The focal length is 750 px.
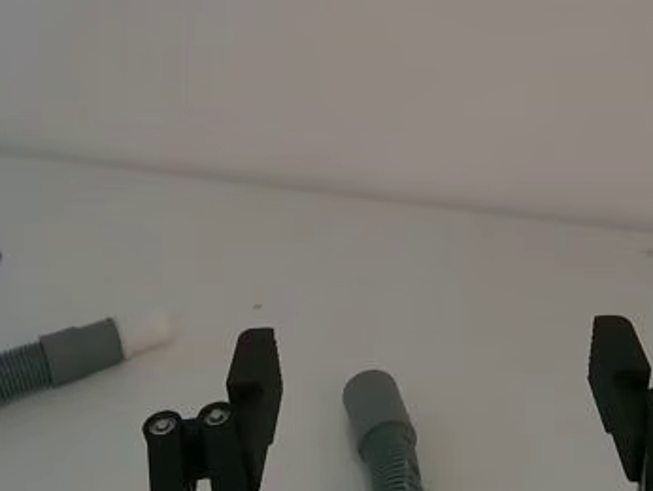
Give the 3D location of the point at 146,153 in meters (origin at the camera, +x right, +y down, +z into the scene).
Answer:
(-0.144, -0.075, 0.613)

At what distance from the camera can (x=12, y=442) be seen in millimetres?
392

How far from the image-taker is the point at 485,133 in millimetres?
504

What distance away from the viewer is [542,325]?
16.82 inches

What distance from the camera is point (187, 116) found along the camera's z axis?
0.578m

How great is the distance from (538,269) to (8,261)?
34.8 centimetres

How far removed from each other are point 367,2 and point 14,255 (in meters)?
0.290

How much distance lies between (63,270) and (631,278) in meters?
0.365

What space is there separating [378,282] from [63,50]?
12.14 inches

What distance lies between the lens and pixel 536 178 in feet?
1.678

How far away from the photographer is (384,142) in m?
0.536

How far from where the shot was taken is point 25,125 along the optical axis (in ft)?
2.083

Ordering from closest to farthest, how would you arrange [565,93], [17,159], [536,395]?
[536,395], [565,93], [17,159]

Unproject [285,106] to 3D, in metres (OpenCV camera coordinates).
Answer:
(-0.029, -0.102, 0.545)

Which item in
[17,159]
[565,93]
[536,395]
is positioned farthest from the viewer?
[17,159]

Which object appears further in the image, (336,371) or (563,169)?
(563,169)

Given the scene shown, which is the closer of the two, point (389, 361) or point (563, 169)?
point (389, 361)

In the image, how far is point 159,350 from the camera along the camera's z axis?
1.438 ft

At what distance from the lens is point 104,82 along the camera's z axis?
22.97 inches

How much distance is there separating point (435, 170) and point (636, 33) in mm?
170

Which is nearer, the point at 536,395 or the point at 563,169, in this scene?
the point at 536,395

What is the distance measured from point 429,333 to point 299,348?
0.075 meters

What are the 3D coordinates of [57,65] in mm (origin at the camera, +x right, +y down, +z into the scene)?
(-207, -140, 587)
